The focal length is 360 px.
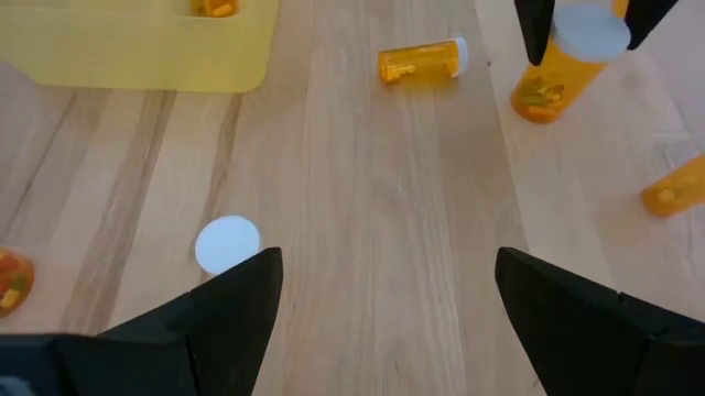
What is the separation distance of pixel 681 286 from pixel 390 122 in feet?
0.66

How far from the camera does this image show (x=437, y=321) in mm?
192

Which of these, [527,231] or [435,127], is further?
[435,127]

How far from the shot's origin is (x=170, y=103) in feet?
0.82

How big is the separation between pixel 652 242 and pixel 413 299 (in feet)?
0.51

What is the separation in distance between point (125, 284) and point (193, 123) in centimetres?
11.2

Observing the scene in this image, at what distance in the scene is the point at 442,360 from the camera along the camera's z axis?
7.24 inches

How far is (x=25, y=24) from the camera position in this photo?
20.3 centimetres

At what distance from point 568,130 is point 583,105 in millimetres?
30

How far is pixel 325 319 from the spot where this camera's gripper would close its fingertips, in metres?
0.10

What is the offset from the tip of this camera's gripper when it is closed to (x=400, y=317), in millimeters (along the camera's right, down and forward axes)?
(14, 45, 84)

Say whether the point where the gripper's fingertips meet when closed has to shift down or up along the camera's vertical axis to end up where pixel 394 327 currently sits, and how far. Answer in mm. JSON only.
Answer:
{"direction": "down", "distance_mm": 50}

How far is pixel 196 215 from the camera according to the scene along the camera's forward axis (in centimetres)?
21.4

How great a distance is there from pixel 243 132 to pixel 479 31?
0.696 feet

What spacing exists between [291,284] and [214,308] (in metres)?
0.13

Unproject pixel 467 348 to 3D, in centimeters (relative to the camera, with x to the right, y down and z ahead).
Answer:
(6.0, 7.8, 18.7)

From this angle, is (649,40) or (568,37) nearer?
(568,37)

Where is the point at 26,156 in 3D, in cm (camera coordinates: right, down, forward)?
(-21.0, -2.8, 22.7)

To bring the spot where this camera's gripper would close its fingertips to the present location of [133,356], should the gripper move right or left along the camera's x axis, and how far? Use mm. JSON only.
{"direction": "left", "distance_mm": 39}

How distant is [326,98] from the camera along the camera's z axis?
0.26 metres

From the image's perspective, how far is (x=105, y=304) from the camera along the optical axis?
0.19 meters

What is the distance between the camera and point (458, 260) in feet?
0.68

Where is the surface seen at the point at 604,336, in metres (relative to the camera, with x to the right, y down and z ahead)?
(0.047, 0.025, 0.066)

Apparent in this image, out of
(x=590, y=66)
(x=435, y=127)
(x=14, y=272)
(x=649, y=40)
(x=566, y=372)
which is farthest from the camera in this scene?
(x=649, y=40)

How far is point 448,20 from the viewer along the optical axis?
0.996 feet

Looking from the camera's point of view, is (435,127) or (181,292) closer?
(181,292)

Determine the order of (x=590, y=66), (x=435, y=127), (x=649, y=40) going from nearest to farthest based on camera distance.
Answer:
(x=590, y=66) < (x=435, y=127) < (x=649, y=40)
